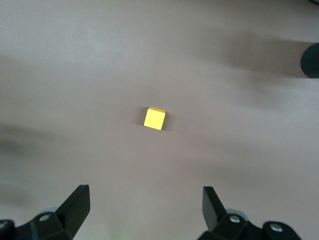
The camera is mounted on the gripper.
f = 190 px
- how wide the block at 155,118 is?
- Approx. 55 millimetres.
